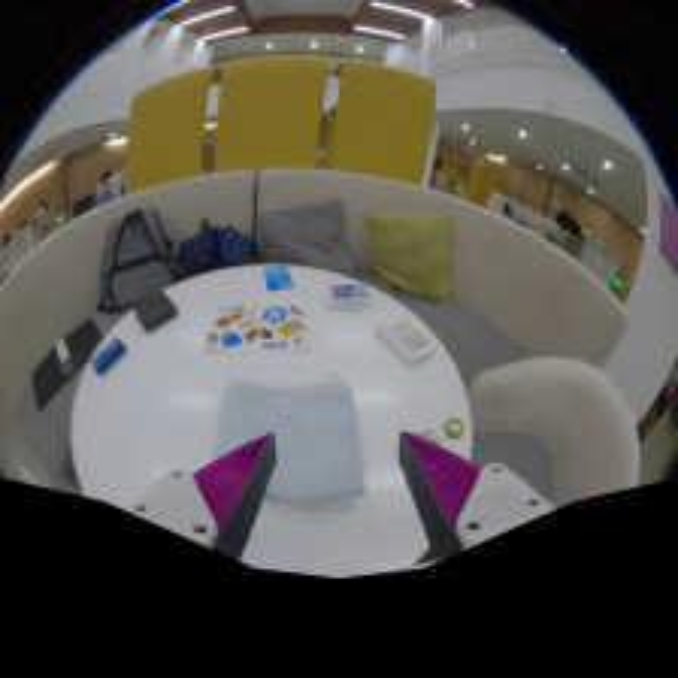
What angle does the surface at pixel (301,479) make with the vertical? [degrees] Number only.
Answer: 86
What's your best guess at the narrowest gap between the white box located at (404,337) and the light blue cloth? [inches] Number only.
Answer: 5.6
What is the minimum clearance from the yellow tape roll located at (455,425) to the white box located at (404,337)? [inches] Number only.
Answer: 5.2
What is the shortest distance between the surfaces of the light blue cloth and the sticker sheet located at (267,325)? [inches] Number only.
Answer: 3.7
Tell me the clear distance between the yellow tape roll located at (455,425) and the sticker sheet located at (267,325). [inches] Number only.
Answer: 11.5
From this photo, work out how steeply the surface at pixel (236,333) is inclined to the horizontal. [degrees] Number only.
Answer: 2
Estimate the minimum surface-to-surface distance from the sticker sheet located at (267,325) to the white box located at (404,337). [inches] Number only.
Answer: 5.4
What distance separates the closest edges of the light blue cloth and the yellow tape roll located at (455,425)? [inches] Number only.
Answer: 5.9
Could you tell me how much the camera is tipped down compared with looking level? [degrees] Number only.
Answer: 41
